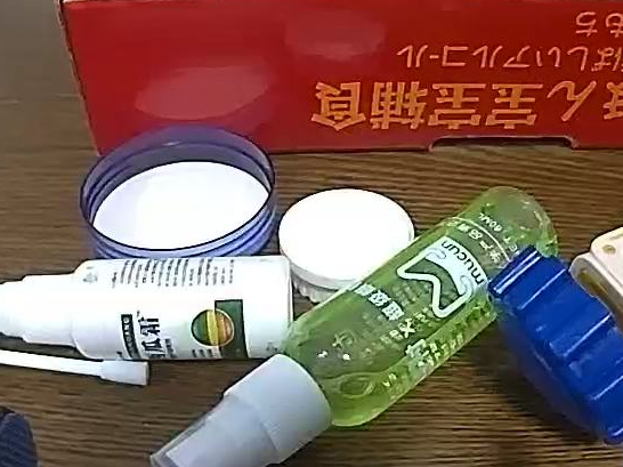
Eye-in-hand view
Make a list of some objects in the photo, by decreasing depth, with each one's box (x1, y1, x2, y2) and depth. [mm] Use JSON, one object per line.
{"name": "blue plastic cap", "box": [80, 127, 277, 259], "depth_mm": 252}
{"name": "purple jar lid", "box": [80, 127, 276, 258], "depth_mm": 246}
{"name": "white round lid", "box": [278, 188, 415, 292], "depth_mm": 209}

